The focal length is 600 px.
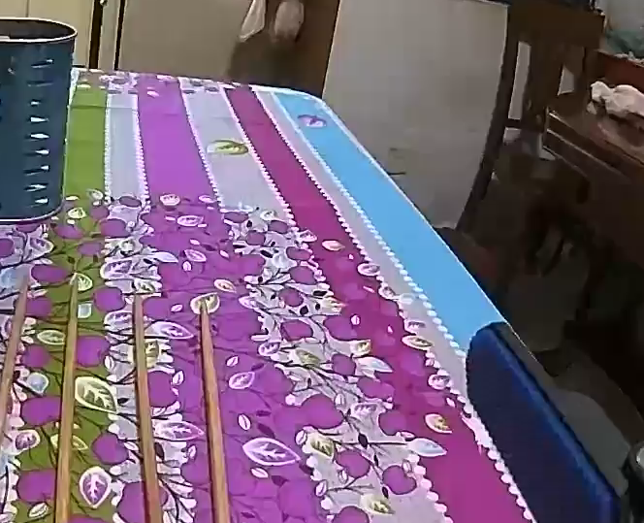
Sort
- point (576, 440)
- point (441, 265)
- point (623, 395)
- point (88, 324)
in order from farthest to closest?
1. point (623, 395)
2. point (441, 265)
3. point (88, 324)
4. point (576, 440)

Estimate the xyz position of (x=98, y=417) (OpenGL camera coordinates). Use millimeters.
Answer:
(-110, -83, -282)

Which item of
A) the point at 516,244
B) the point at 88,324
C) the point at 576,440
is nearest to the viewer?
the point at 576,440

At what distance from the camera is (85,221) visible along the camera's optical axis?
433 millimetres

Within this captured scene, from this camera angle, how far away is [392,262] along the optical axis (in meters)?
0.490

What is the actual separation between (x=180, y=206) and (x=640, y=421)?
4.231 feet

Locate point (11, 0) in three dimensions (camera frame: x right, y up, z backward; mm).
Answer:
(-1620, 1358, -2603)

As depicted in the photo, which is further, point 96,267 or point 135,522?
point 96,267

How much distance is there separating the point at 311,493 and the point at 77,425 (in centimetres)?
12.1

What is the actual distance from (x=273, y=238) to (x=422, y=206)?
1677mm

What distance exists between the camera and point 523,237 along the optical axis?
6.166ft

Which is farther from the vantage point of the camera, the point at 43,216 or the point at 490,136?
the point at 490,136

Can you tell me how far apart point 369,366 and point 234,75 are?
167.3cm

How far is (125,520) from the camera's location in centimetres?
23.8

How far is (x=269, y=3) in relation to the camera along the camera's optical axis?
161.7 centimetres

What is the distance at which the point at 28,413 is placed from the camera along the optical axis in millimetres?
268

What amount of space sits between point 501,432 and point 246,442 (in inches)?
8.18

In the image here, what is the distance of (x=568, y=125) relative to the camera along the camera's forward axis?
41.90 inches

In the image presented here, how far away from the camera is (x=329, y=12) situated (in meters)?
1.581

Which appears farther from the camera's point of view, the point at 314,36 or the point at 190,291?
the point at 314,36

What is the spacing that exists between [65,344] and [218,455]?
11.1 cm

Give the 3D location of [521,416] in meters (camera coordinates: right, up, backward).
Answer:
(0.037, -0.029, -0.102)

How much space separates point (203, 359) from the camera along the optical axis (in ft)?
1.109
